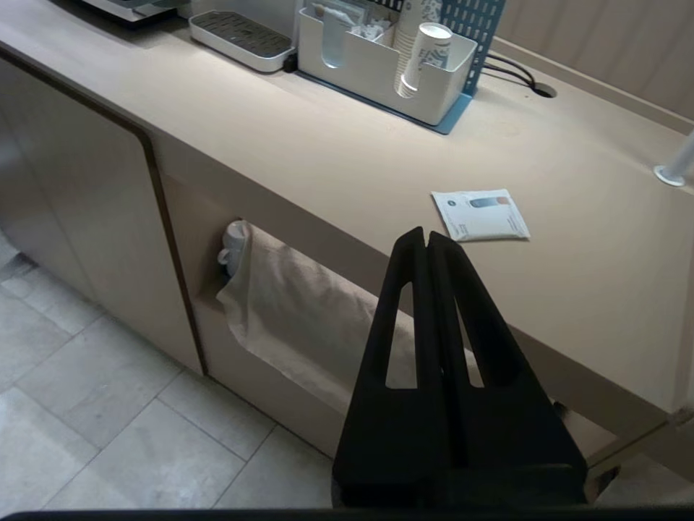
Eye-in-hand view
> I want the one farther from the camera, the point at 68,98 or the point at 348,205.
Comparing the point at 348,205 and the point at 68,98, the more distant object is the point at 68,98.
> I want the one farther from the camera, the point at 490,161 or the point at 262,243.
Comparing the point at 262,243 and the point at 490,161, the more distant object is the point at 262,243.
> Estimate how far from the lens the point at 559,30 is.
The distance between the camera and the point at 559,30 comes out to 944 mm.
